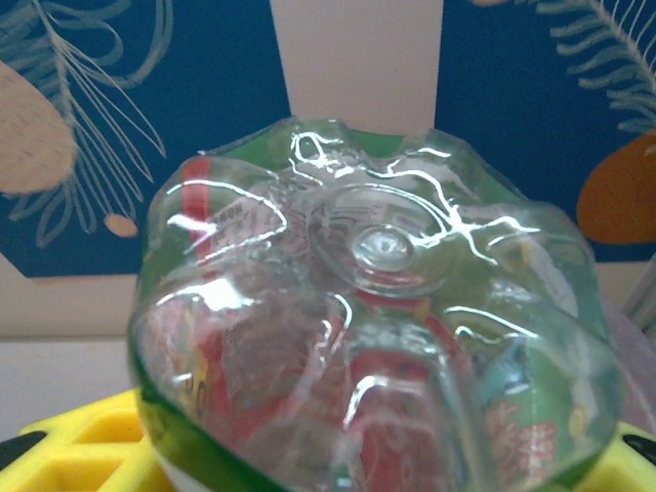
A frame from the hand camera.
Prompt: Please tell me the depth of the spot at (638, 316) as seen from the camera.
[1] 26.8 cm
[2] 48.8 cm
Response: 2

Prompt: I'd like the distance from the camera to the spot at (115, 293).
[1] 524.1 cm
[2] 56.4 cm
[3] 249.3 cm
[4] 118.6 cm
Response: 2

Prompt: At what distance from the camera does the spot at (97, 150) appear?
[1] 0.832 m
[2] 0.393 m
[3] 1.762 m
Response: 2

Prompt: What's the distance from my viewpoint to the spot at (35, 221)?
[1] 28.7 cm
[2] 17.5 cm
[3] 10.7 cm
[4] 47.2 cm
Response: 4

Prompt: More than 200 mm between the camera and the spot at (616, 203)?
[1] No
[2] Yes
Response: 2

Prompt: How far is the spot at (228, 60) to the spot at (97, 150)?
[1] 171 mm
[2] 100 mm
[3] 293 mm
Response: 1

